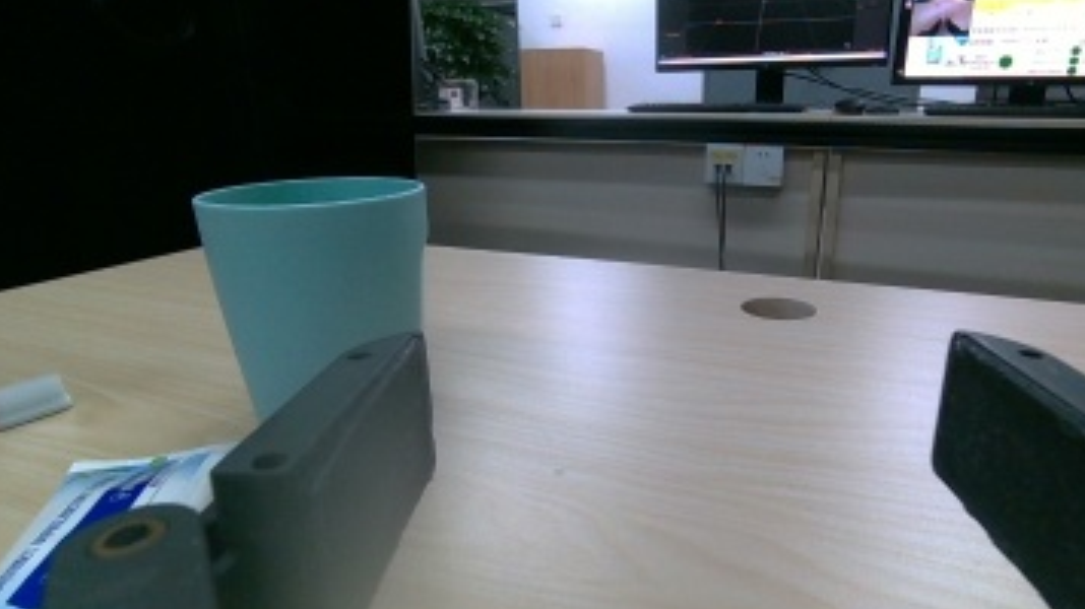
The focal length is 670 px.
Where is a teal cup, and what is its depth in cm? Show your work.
Location: (312, 242)
Endpoints: (224, 308), (423, 251)
Apparent span = sqrt((423 - 224)^2 + (308 - 251)^2) = 207 px
Physical span ≈ 7.5 cm
Distance = focal length * physical span / apparent span = 670 * 7.5 / 207 = 24.3 cm
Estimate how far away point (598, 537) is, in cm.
21.5
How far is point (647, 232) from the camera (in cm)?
156.0
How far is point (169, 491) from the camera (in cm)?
21.5
